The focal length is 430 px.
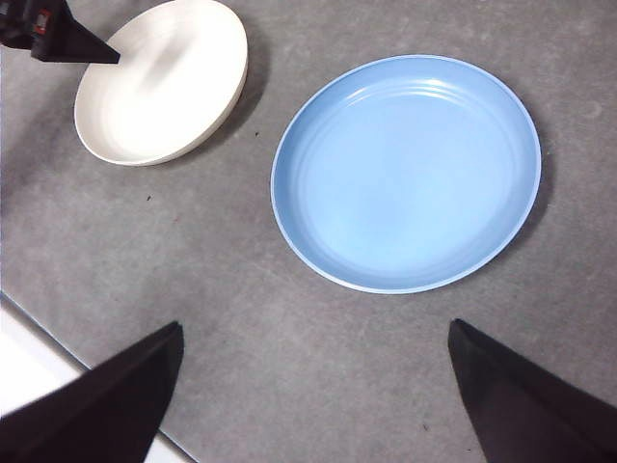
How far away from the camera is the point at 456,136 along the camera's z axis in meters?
0.341

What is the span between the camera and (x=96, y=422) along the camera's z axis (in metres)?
0.082

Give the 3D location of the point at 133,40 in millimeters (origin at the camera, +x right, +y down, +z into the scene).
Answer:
(-205, -214, 490)

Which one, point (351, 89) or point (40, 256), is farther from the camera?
point (40, 256)

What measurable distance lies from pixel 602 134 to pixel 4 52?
0.707m

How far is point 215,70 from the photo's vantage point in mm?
444

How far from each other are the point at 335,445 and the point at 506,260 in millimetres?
173

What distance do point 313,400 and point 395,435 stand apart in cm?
6.0

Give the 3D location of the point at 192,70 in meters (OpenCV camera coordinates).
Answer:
(-0.129, -0.167, 0.456)

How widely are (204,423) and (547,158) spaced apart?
1.052 ft

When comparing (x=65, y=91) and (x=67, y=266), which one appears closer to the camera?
(x=67, y=266)

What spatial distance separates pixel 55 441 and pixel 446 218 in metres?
0.289

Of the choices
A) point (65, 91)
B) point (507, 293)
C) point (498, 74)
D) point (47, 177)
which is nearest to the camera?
point (507, 293)

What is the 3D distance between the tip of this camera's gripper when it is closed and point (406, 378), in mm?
197

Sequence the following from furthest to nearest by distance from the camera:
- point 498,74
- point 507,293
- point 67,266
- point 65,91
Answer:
point 65,91 → point 67,266 → point 498,74 → point 507,293

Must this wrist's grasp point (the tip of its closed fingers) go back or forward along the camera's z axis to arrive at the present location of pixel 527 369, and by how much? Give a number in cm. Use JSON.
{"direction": "back", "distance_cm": 3.2}

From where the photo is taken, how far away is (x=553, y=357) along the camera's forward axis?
27.6 centimetres

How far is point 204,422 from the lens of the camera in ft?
1.072

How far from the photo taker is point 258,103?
42.3 cm

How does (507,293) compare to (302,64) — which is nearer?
(507,293)

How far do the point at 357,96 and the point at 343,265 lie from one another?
0.492 ft

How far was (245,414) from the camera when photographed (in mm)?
320

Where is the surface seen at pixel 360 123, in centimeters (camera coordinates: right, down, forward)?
(3.7, -9.1, 37.0)

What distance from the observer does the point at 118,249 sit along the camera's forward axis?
1.345 ft

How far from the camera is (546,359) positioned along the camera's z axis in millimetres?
277

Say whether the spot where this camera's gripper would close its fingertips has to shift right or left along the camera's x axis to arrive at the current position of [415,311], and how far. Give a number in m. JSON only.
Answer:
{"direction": "right", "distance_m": 0.070}

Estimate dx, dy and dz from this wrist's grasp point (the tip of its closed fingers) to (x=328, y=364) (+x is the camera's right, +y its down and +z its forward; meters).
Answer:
(0.008, 0.067, 0.192)
